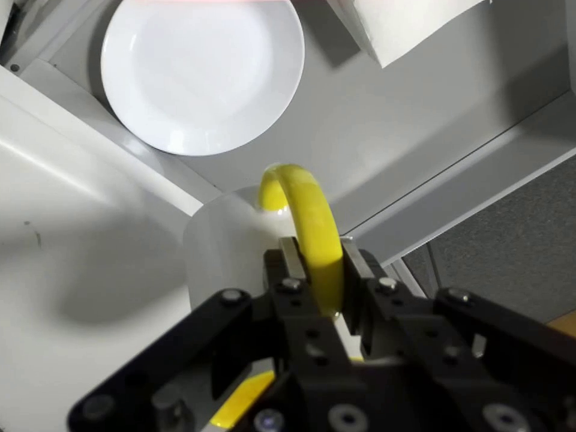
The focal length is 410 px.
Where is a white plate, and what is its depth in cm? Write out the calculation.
Location: (204, 57)
Opposite edges: (102, 78), (299, 78)
Size in the image = 299 − 102 = 197 px
Real size ≈ 18.7 cm
Distance = focal length × real size ÷ size in the image = 410 × 18.7 ÷ 197 = 38.9 cm
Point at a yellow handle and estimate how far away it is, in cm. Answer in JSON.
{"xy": [290, 188], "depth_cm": 16.5}
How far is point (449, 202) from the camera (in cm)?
59.5
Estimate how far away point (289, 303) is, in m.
0.12
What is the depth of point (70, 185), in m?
0.22
